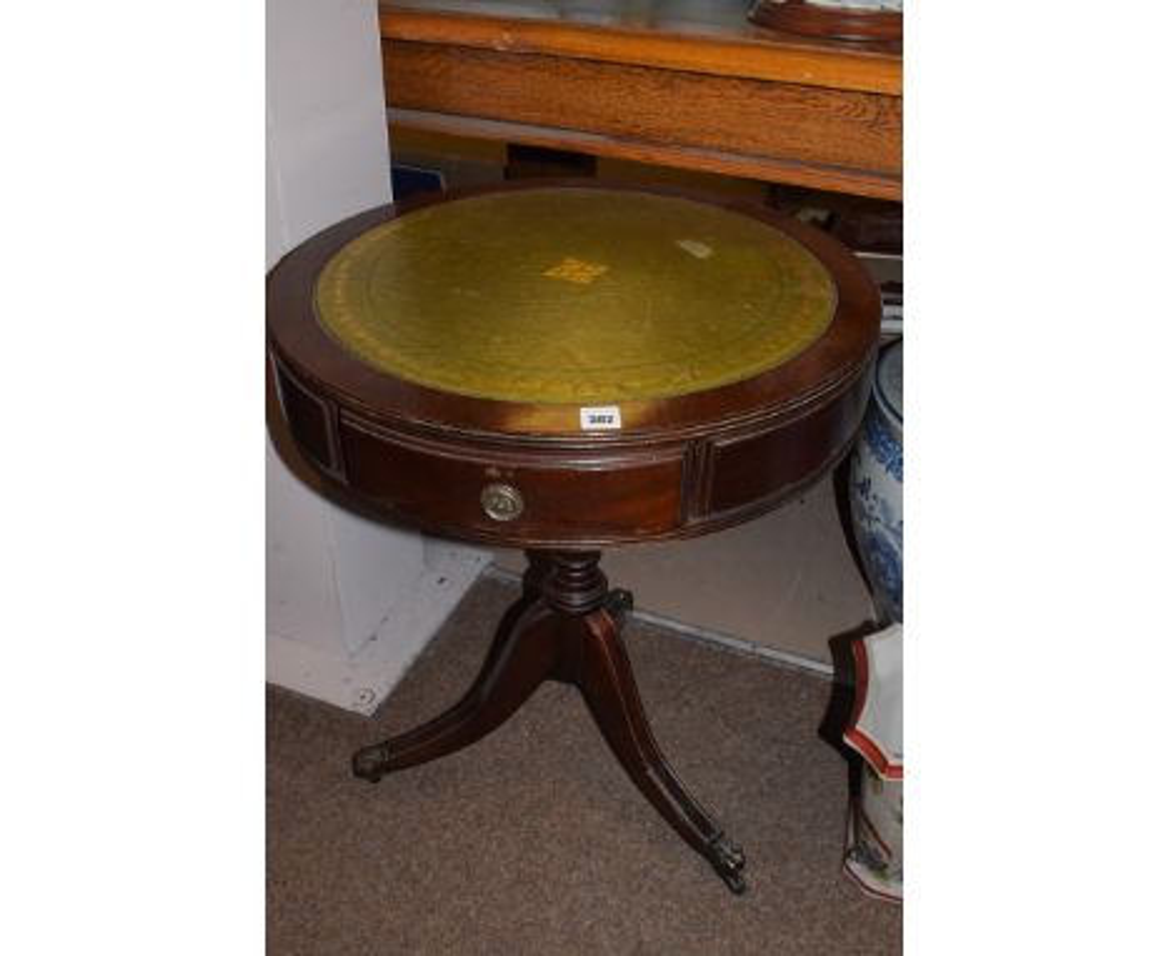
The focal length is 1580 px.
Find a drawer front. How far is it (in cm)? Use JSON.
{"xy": [514, 491], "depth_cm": 138.4}
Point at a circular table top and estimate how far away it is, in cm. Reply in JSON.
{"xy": [569, 311], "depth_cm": 150.9}
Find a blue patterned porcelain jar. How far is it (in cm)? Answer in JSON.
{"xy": [882, 486], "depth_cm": 190.8}
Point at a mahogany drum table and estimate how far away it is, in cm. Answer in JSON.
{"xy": [569, 411], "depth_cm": 136.5}
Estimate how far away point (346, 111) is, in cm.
183.6
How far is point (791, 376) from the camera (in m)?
1.42
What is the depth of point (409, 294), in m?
1.54
